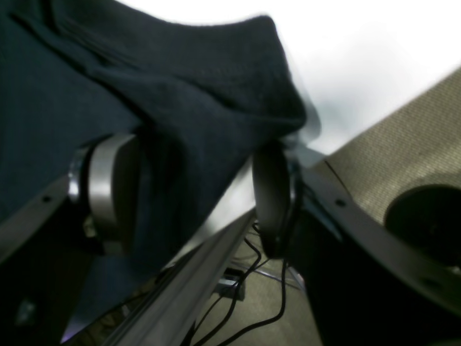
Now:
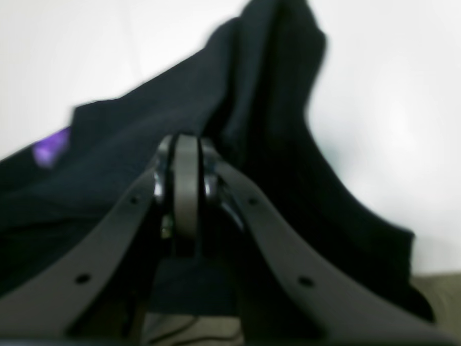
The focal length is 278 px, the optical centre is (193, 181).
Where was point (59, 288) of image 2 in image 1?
on the gripper
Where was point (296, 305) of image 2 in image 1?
on the gripper
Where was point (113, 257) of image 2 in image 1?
on the gripper
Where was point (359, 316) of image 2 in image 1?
on the gripper
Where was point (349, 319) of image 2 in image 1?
on the gripper
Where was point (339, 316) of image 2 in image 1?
on the gripper
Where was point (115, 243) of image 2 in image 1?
on the gripper
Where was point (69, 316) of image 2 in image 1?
on the gripper
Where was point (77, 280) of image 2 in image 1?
on the gripper
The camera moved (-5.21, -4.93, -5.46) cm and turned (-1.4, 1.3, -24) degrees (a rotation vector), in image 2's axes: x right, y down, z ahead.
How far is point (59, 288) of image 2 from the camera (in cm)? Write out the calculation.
Match in image 1: it moves with the camera, so can't triangulate
Depth ≈ 5.5 cm
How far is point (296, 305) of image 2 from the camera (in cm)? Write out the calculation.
Match in image 1: it moves with the camera, so can't triangulate
Depth ≈ 5.2 cm
